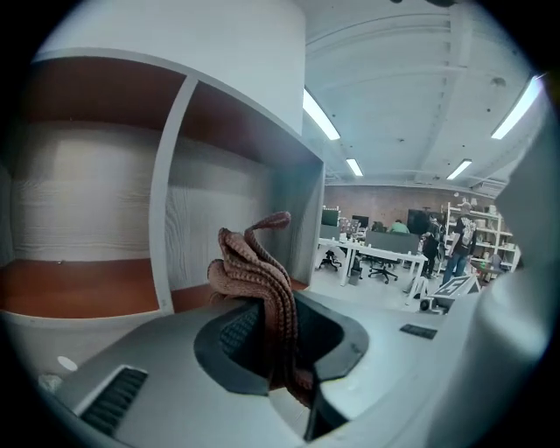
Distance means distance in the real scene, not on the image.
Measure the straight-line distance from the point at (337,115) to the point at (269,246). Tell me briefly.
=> About 2546mm.
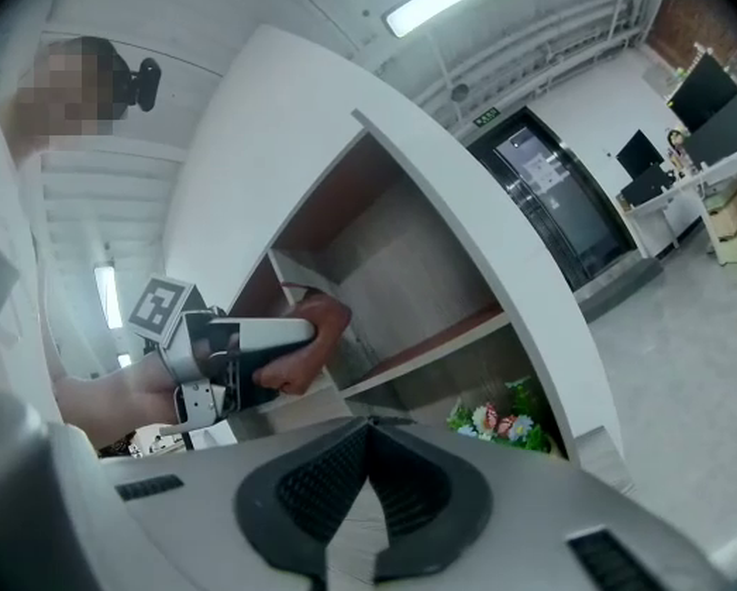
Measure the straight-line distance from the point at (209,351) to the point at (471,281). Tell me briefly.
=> About 352mm.
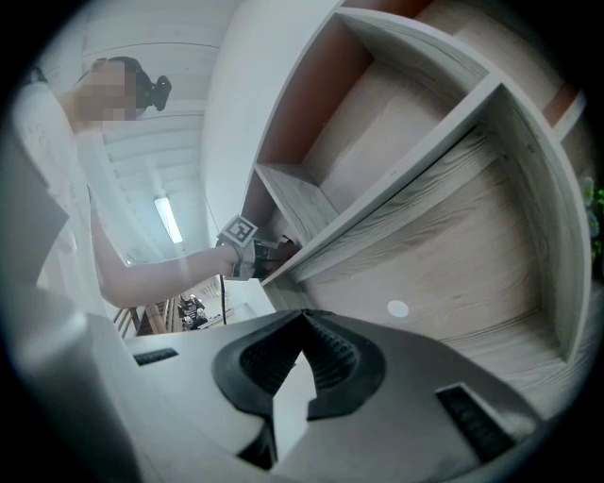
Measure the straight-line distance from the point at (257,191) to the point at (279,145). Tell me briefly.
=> About 142mm.
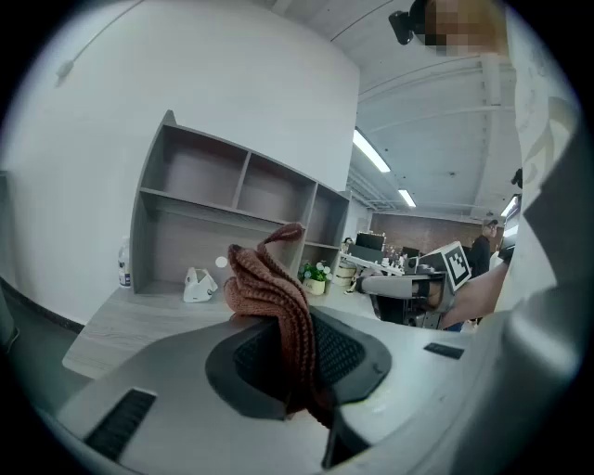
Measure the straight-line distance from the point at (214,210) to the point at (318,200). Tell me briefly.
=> About 546mm.
